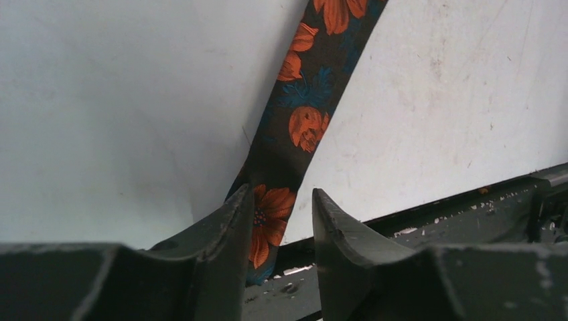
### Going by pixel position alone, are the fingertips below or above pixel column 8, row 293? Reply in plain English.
In the picture, the fingertips are above pixel column 8, row 293.

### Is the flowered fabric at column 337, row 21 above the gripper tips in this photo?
Yes.

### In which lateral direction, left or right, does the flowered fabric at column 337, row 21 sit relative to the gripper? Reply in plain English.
To center on the flowered fabric, the arm must translate right.

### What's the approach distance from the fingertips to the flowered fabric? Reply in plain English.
In the pointing direction, the distance still to close between the jaws and the flowered fabric is 2.7 in.

